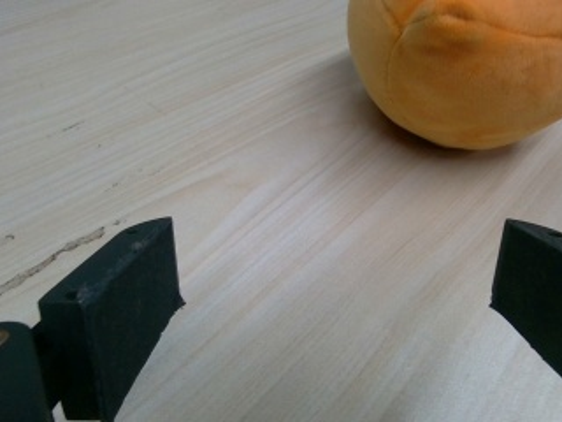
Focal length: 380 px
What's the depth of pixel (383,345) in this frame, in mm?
about 142 millimetres

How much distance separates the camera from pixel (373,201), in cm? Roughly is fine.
about 19 centimetres

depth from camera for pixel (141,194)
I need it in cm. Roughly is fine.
about 19 centimetres

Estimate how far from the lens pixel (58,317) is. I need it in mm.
about 63 millimetres

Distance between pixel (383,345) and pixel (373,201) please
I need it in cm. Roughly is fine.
about 7 centimetres

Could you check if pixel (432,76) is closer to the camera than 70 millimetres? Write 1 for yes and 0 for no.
0

